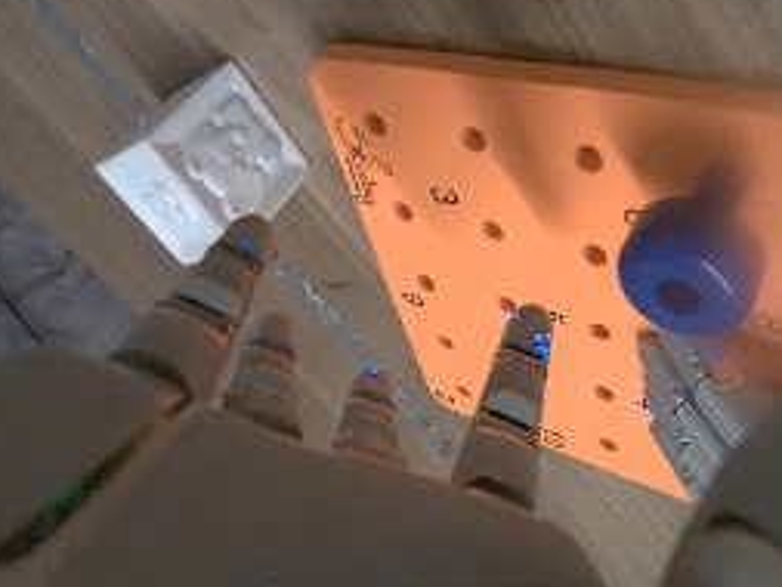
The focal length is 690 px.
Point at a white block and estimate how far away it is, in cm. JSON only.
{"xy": [211, 168], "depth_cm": 26.3}
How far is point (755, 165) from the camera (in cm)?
17.7
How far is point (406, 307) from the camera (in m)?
0.319
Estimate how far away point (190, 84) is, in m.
0.281
